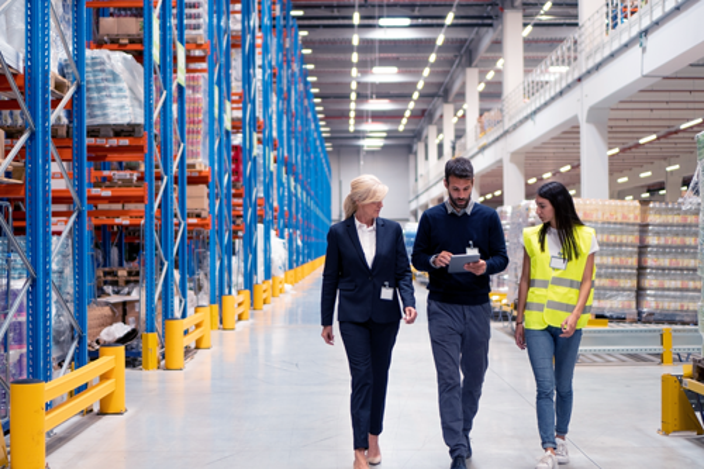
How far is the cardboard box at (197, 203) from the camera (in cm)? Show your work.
Opposite edges: (186, 202), (208, 203)
Real size ≈ 30.5 cm
Size in pixels = √((208 - 186)² + (203 - 202)²) = 22 px
Focal length ≈ 700 px
Distance from the camera = focal length × real size / size in pixels = 700 × 30.5 / 22 = 970.5 cm
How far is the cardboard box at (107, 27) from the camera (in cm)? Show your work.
Opposite edges: (107, 16), (107, 35)
Real size ≈ 20.8 cm
Size in pixels = 35 - 16 = 19 px
Distance from the camera = focal length × real size / size in pixels = 700 × 20.8 / 19 = 766.3 cm
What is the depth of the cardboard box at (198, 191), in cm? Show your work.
Opposite edges: (186, 191), (208, 190)
Real size ≈ 29.9 cm
Size in pixels = √((208 - 186)² + (191 - 190)²) = 22 px
Distance from the camera = focal length × real size / size in pixels = 700 × 29.9 / 22 = 951.4 cm
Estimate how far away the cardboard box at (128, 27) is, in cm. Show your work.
Opposite edges: (117, 26), (142, 26)
Real size ≈ 27.9 cm
Size in pixels = 142 - 117 = 25 px
Distance from the camera = focal length × real size / size in pixels = 700 × 27.9 / 25 = 781.2 cm
